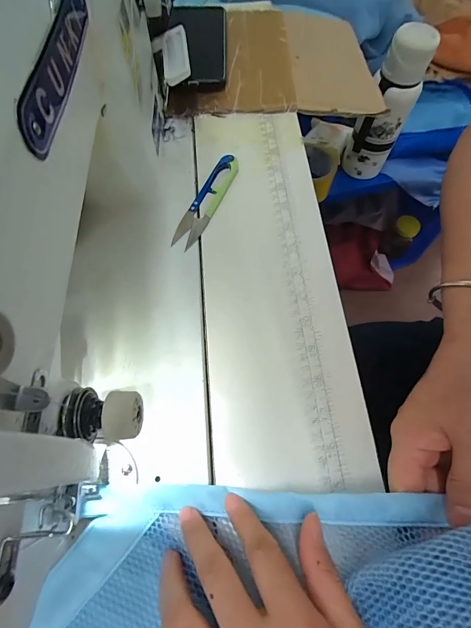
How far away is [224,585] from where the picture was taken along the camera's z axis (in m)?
0.171

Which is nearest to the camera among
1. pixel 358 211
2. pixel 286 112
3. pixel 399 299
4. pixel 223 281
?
pixel 223 281

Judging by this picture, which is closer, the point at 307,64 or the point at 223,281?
the point at 223,281

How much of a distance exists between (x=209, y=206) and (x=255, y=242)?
6.2 centimetres

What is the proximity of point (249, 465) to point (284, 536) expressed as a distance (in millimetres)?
49

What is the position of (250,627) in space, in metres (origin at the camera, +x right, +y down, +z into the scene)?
(0.007, 0.150, 0.156)

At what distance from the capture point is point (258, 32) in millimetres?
450

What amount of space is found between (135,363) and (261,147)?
273 millimetres

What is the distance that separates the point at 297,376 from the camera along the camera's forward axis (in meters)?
0.264

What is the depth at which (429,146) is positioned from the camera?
0.639m

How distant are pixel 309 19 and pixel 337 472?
577 mm

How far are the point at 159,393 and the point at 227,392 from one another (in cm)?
5.5

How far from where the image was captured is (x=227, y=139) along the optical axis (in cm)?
36.7

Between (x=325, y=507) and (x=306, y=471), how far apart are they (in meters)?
0.027

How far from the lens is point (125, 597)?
20.0 centimetres

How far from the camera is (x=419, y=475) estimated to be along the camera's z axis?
0.211m

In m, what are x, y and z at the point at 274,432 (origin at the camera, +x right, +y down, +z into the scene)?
(0.030, 0.091, 0.250)

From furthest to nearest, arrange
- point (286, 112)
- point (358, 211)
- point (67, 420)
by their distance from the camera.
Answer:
point (358, 211), point (286, 112), point (67, 420)

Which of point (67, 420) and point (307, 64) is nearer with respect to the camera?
point (67, 420)

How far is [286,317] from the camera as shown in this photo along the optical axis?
285mm

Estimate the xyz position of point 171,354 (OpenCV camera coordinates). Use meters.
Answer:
(-0.054, 0.034, 0.275)

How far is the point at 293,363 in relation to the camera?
268 millimetres

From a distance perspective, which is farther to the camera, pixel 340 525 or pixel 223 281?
pixel 223 281
